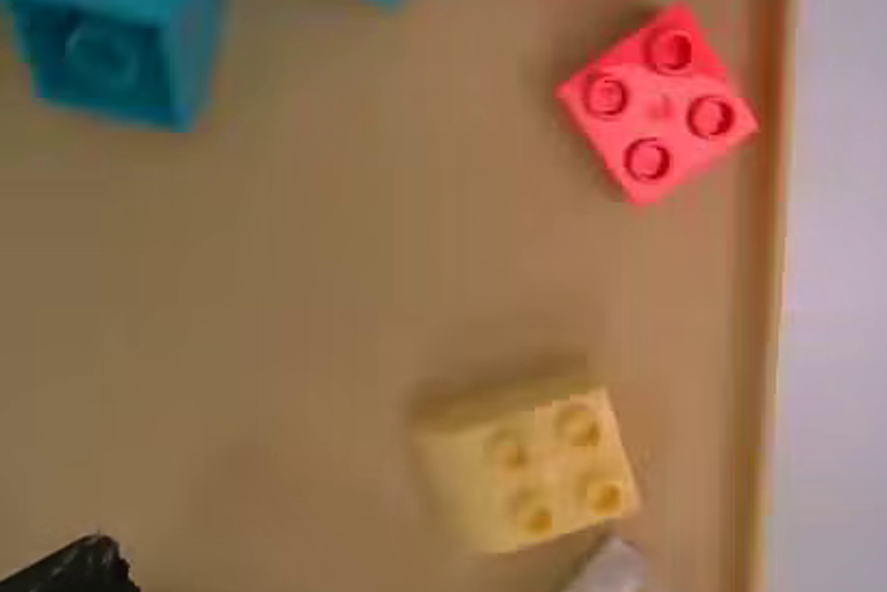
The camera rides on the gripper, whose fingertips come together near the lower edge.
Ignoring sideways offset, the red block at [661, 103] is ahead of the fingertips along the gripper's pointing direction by 109 mm.
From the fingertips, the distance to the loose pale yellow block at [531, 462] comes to 101 mm.
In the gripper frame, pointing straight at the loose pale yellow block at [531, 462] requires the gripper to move down.
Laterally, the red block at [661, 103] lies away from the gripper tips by 26 mm right.
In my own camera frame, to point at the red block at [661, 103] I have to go up.
